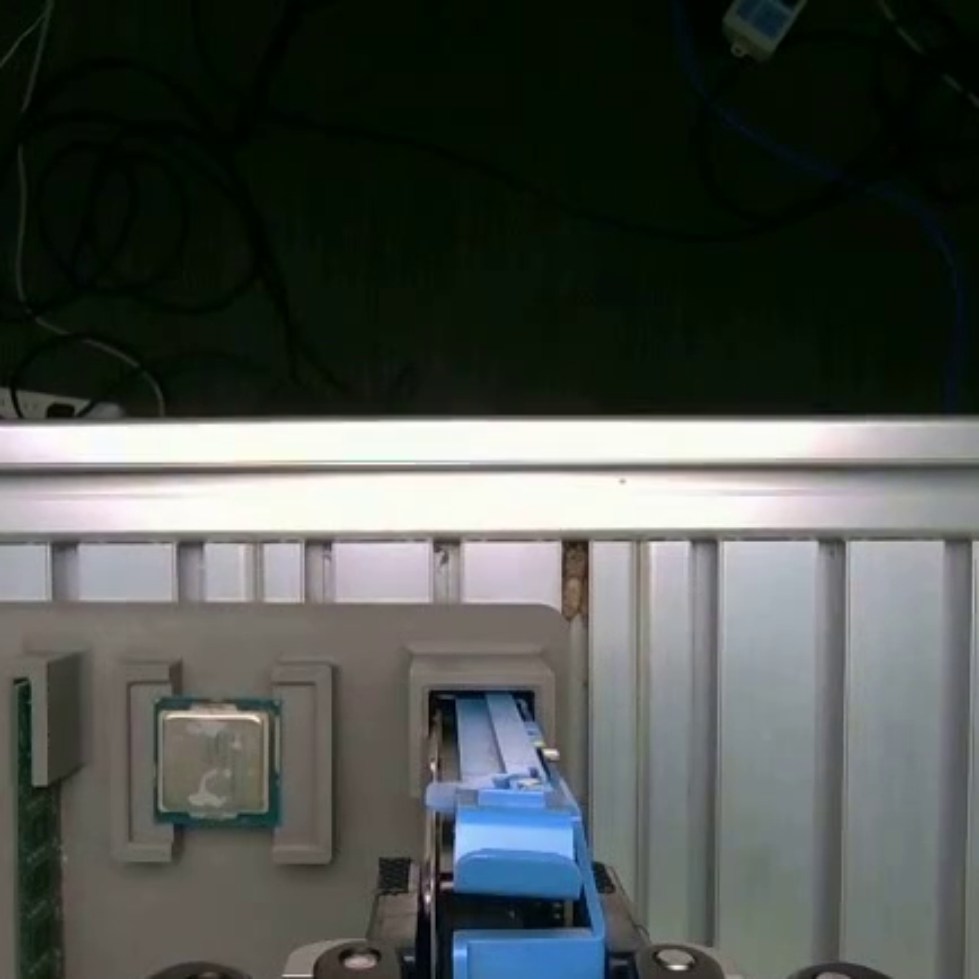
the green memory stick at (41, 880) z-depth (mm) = 260
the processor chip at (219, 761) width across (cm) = 3.6
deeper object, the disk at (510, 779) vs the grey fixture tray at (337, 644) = grey fixture tray
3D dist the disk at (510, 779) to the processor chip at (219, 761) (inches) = 4.9
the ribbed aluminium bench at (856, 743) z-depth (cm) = 28.0
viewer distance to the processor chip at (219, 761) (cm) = 26.0
